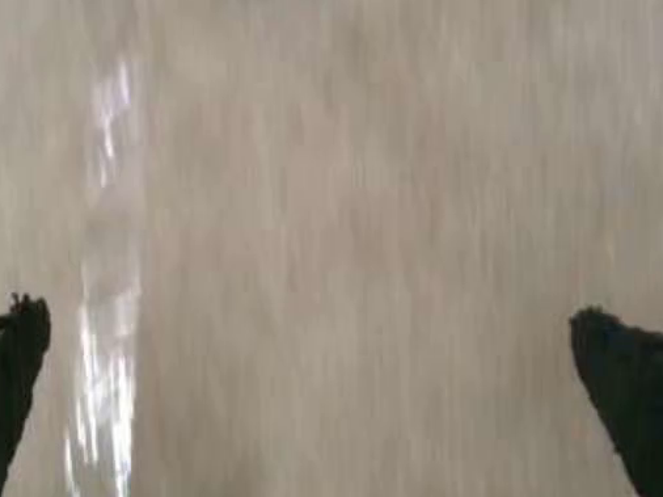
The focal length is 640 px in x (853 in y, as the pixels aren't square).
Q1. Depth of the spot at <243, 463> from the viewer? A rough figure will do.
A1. approximately 37 cm

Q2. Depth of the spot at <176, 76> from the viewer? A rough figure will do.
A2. approximately 50 cm

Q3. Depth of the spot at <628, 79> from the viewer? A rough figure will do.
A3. approximately 41 cm

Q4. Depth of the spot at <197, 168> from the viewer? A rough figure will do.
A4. approximately 46 cm

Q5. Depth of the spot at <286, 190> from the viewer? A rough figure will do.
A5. approximately 43 cm

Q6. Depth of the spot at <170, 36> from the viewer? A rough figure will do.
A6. approximately 51 cm

